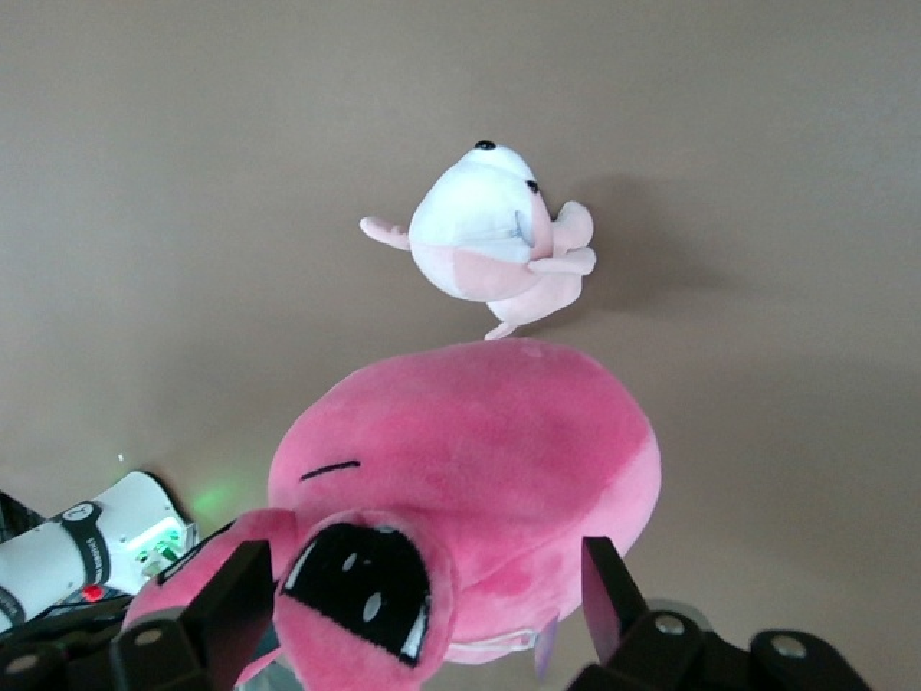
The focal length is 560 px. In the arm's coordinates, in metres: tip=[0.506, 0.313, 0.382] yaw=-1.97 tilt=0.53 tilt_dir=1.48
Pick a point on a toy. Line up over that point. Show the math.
Toy: at (490, 459)
Going straight down, the gripper lands at: (435, 542)
Gap right in the picture ≈ -0.001 m
Gap up in the picture ≈ 0.009 m
Picture right, in the arm's axes = (cos(yaw), sin(yaw)) = (cos(-1.97), sin(-1.97)) = (-0.389, -0.921)
Picture up, in the arm's axes = (-sin(yaw), cos(yaw)) = (0.921, -0.389)
Move = gap right · picture right + gap up · picture up = -0.001 · (-0.389, -0.921) + 0.009 · (0.921, -0.389) = (0.009, -0.003) m
Target = tip + move = (0.506, 0.313) + (0.009, -0.003) = (0.515, 0.310) m
Length of the move = √(0.009² + (-0.003)²) = 0.009 m
Lined up already (within 0.02 m)? 0.009 < 0.02, so yes
